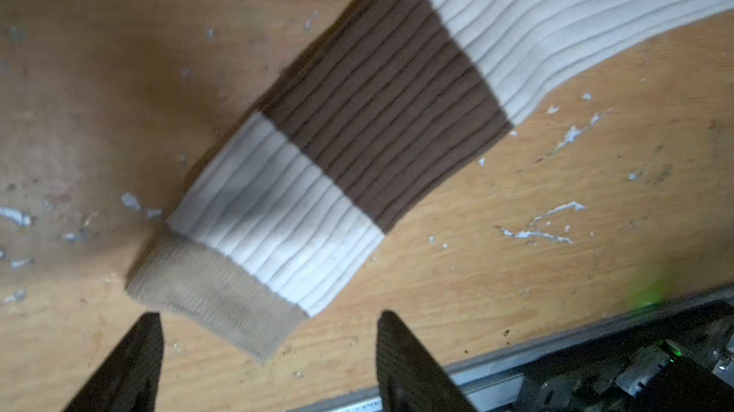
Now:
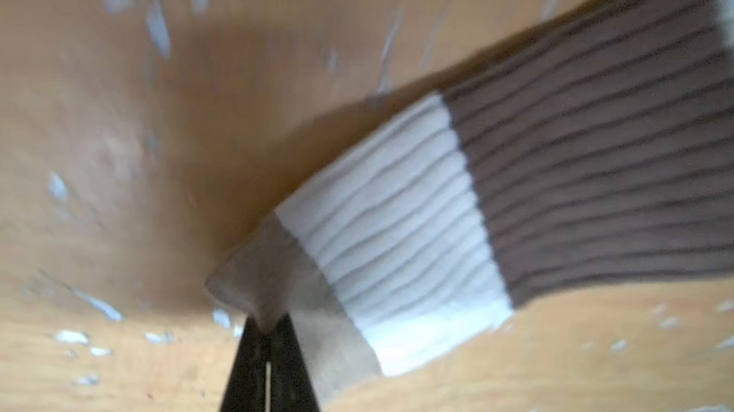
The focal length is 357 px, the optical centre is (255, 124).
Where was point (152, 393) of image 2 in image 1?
[84, 296]
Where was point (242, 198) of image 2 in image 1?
[115, 76]
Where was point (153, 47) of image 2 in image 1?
out of view
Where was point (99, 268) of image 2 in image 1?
out of view
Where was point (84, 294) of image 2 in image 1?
out of view
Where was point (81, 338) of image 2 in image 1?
out of view
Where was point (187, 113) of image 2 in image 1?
out of view
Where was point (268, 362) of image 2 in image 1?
on the gripper
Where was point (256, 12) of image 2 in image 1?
out of view
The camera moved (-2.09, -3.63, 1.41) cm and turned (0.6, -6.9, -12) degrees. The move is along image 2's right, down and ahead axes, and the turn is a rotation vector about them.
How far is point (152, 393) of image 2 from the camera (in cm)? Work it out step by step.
Match in image 1: (84, 296)
Lens distortion: small, but non-square pixels can throw off triangulation
Depth ≈ 11.4 cm
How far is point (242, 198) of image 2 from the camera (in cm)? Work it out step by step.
Match in image 1: (115, 76)
Lens distortion: small
Without the rotation = (115, 76) rotated by (-0.6, 6.9, 12) degrees = (174, 59)
Parallax in y = 59 − 198 = -139 px
Pixels from centre = 59 − 124 = -65 px
Depth = (focal length × move down − pixels from centre × move ahead) ÷ parallax = (357 × (-3.63) − (-65) × 1.41) ÷ (-139) = (-1295.91 − (-91.65)) ÷ (-139) = -1204.26 ÷ (-139) = 8.7 cm
